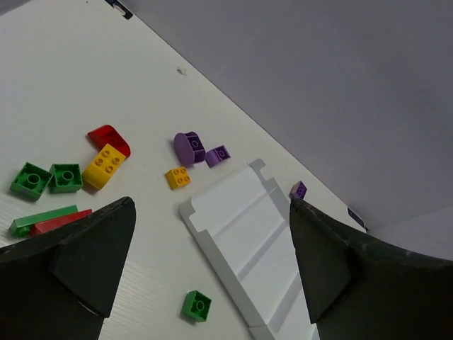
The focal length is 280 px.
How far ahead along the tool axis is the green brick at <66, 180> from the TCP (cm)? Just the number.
12.8

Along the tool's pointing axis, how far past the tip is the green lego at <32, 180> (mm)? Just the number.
116

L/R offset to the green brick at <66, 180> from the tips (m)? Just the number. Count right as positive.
-0.190

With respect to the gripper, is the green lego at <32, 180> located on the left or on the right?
left

